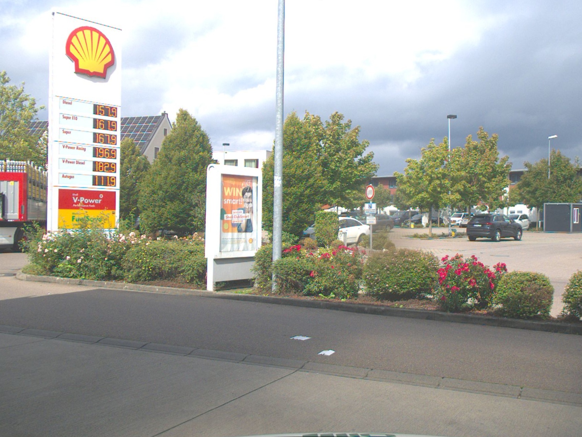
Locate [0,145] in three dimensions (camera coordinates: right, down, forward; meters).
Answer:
(-29.10, -7.02, 60.35)

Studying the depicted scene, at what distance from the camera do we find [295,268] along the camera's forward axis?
11.5 metres

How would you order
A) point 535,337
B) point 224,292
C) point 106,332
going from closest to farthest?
1. point 535,337
2. point 106,332
3. point 224,292

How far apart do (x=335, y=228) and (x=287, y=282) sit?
13.7 metres

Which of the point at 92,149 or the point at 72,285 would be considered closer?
the point at 72,285

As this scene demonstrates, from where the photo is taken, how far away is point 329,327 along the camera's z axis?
28.0 feet

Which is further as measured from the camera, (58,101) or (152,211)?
(152,211)

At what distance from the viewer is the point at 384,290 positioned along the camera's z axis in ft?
33.7

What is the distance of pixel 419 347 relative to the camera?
713 centimetres

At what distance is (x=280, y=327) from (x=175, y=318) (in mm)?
1873

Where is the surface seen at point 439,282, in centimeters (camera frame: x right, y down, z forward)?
(244, 100, 955)

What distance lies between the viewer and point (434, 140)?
126ft

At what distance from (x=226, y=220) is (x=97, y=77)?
24.1 ft

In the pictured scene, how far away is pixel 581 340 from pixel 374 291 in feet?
12.7

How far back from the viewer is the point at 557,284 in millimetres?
8800

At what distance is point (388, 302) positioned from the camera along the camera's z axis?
10.2 meters

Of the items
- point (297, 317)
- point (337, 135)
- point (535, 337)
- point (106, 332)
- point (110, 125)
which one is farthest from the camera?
point (337, 135)

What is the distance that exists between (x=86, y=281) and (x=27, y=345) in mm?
6827

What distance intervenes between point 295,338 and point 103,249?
7.81 metres

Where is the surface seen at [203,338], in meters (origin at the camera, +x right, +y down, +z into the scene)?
(-1.14, 1.50, 7.80)

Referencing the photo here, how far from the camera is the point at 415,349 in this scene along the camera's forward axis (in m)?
6.97

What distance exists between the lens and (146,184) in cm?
3374
